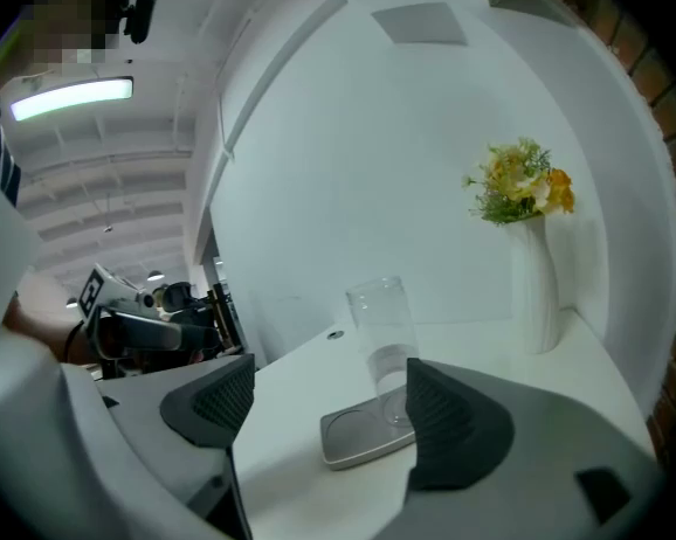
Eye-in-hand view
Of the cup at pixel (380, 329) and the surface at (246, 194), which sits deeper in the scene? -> The surface at (246, 194).
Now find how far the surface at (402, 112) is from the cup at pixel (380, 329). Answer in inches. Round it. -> 22 in.
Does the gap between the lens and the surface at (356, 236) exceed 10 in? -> Yes.
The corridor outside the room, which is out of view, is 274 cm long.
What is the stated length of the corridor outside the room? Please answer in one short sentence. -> The corridor is stated to be 274 cm long.
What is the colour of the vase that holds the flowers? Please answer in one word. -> White
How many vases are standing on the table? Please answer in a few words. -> Only one vase.
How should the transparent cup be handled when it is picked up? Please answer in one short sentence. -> Grip it gently around its sides and keep it upright.
